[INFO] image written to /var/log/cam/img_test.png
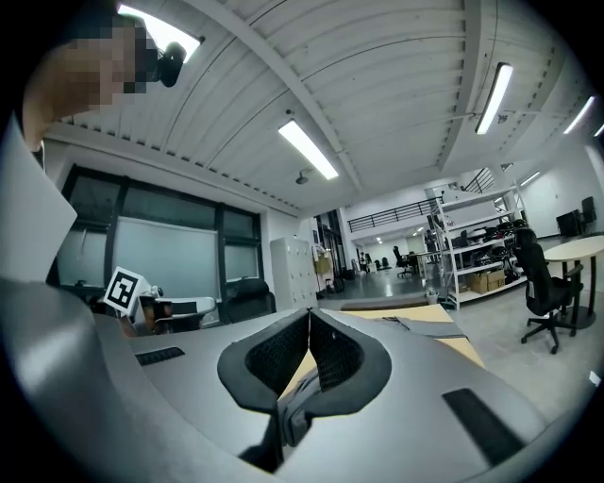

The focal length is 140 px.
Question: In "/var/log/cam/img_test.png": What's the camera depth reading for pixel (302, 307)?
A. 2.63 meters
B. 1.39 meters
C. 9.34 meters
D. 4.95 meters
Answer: A. 2.63 meters

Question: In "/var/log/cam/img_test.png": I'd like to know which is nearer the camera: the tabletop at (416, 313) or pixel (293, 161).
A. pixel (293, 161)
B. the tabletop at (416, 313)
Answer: B. the tabletop at (416, 313)

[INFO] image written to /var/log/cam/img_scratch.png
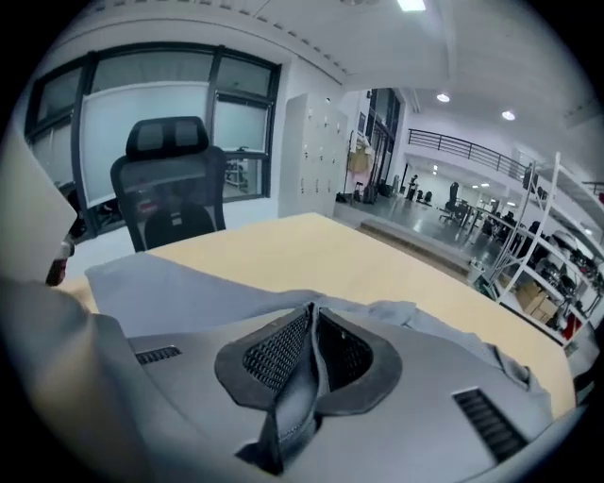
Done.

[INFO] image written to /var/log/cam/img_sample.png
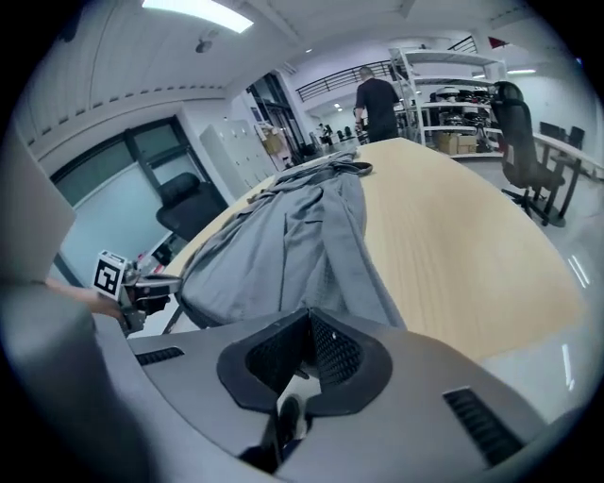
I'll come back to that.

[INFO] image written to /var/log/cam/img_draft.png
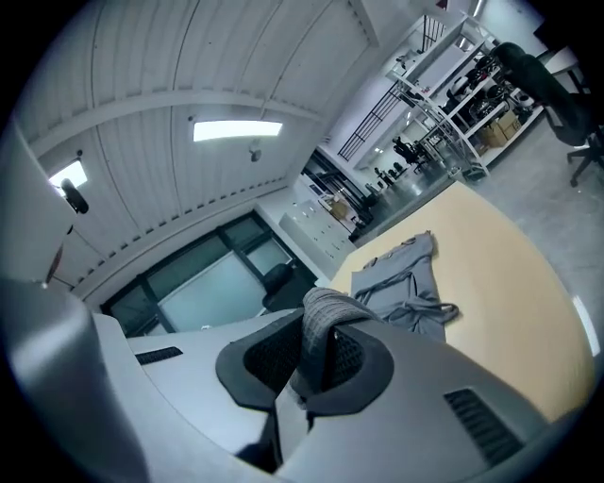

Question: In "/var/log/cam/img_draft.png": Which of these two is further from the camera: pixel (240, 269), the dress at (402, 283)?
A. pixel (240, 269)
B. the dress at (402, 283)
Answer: A. pixel (240, 269)

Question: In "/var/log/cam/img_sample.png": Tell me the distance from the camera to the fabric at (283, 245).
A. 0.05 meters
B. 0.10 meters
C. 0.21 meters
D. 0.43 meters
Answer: C. 0.21 meters

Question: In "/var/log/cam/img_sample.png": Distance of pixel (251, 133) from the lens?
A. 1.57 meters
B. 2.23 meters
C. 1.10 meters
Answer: B. 2.23 meters

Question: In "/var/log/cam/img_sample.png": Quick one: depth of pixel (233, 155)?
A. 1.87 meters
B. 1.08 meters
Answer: A. 1.87 meters

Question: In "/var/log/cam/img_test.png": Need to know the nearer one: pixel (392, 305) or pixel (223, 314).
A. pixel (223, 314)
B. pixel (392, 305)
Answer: A. pixel (223, 314)

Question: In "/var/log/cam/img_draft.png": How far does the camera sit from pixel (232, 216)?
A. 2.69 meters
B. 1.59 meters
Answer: A. 2.69 meters

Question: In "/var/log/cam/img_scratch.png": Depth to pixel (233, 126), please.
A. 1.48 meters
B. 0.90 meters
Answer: A. 1.48 meters

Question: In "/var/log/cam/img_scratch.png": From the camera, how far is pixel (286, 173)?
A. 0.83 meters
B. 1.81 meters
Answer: B. 1.81 meters

